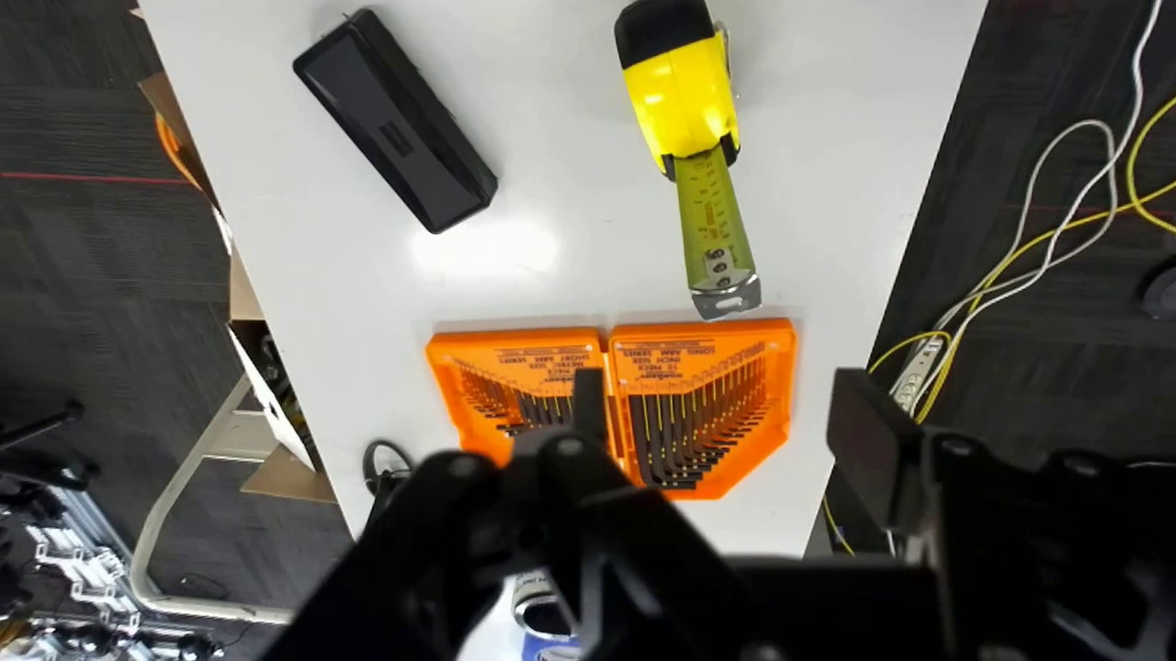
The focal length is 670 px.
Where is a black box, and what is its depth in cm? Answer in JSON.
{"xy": [395, 120], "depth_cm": 37.1}
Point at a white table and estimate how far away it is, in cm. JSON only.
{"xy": [827, 202], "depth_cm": 41.5}
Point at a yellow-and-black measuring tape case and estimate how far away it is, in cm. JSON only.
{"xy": [680, 92], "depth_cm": 30.3}
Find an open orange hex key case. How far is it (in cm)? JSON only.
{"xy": [749, 454], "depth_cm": 53.9}
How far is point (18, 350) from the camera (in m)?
1.929
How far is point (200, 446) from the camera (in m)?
1.382
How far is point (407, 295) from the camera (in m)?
0.484
